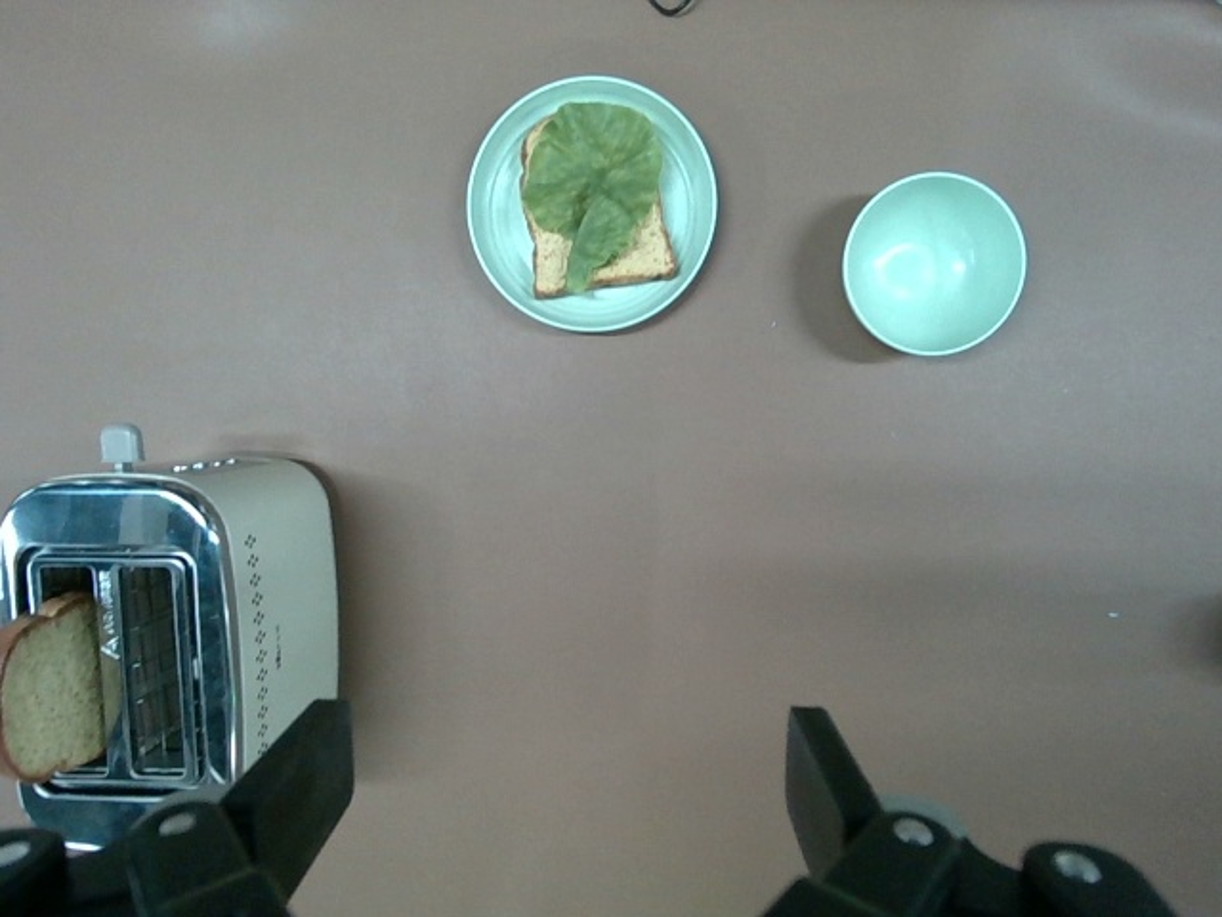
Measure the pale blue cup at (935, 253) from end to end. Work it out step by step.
Physical size ≈ 13.5 cm
Edge pixels: (935, 172), (935, 354)
Apparent size = 354 - 172 = 182 px
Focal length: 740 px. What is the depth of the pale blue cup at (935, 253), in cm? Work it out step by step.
Distance from the camera = focal length · physical size / apparent size = 740 · 13.5 / 182 = 54.9 cm
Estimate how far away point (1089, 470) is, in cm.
60.9
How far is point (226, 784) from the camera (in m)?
0.48
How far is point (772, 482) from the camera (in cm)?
62.2
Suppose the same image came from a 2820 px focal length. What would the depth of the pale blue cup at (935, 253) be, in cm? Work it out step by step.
Distance from the camera = focal length · physical size / apparent size = 2820 · 13.5 / 182 = 209.2 cm
